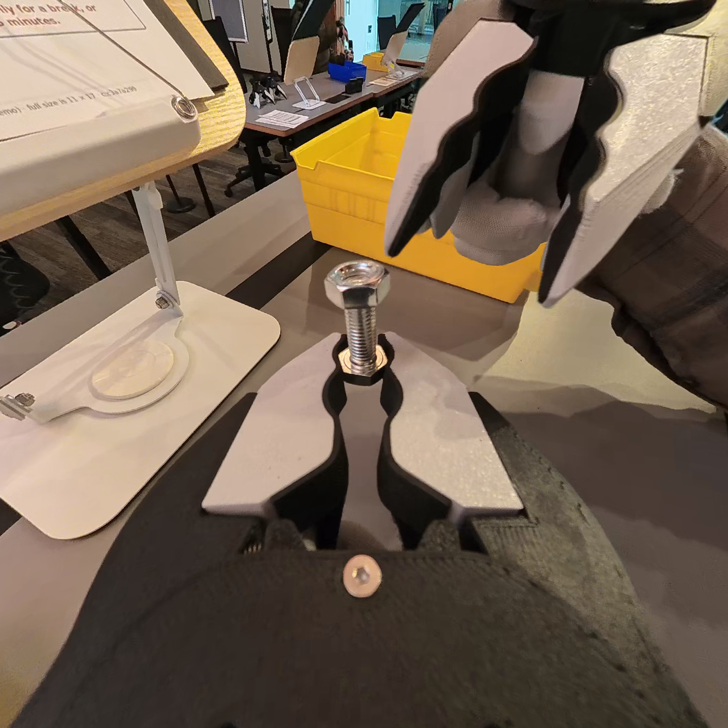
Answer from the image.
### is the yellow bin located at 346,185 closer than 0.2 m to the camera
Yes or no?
No.

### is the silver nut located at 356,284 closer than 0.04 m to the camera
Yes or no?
No.

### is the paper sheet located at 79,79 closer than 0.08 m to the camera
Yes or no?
No.

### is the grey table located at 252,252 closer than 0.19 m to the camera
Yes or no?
No.

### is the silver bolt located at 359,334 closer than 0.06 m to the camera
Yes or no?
No.

